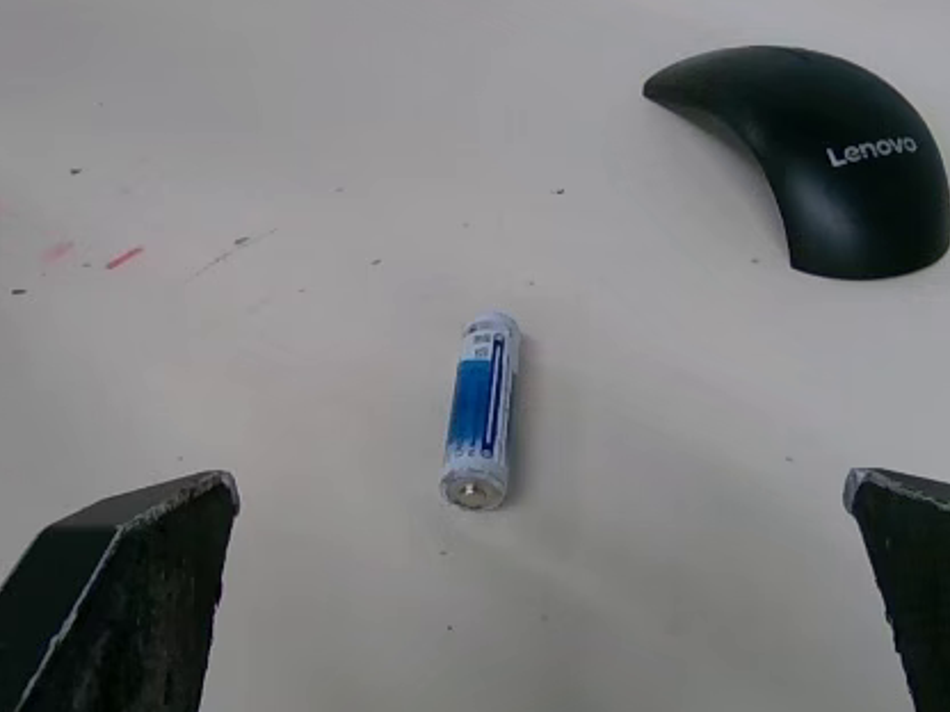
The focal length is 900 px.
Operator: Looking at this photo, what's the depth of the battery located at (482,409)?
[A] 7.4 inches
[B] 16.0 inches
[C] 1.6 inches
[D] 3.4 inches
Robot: A
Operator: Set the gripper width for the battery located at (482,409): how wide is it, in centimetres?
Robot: 1.3 centimetres
